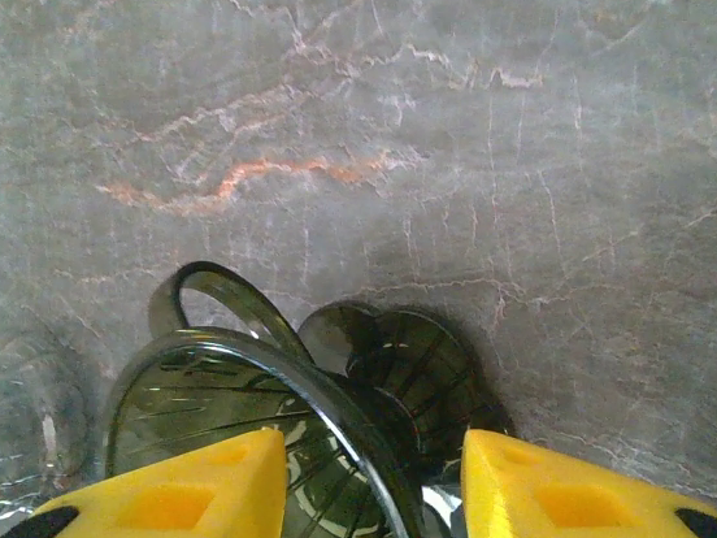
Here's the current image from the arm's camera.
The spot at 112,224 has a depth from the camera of 11 inches.
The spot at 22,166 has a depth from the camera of 12 inches.
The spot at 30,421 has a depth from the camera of 11 inches.
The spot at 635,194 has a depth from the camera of 6 inches.
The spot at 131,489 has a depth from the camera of 3 inches.
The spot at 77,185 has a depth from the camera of 11 inches.
